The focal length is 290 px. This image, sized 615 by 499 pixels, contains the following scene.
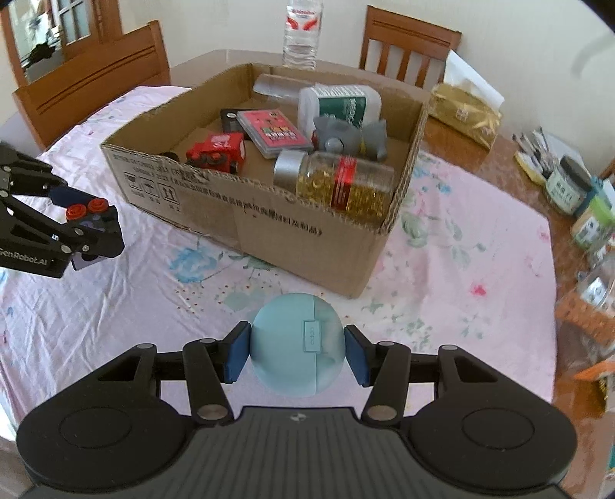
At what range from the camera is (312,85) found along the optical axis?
0.30m

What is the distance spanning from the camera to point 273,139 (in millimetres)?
267

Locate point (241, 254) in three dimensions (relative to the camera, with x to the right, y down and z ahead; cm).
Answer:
(-4.7, -0.8, 22.9)

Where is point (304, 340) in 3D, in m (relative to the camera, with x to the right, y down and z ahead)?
(0.002, 0.035, 0.129)

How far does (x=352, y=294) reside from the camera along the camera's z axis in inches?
7.92

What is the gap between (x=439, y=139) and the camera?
1.203 feet

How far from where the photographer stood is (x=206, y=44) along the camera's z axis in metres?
1.17

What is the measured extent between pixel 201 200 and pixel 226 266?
5.8 centimetres

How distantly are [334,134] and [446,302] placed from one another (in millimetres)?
176

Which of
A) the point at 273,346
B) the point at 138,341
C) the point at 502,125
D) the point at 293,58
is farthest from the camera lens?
the point at 502,125

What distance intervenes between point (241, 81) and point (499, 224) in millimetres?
377

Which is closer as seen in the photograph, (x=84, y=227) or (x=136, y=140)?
(x=84, y=227)

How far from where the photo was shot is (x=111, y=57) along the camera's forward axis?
1.352ft

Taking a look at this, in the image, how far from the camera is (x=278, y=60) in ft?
1.74

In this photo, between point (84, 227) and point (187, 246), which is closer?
point (84, 227)

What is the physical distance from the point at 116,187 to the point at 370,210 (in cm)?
27.1

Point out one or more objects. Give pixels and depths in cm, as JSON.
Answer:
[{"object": "counter", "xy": [461, 238], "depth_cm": 25.3}, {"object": "round pale-blue earbud case", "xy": [296, 346], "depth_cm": 12.8}]

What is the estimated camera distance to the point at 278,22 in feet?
3.18
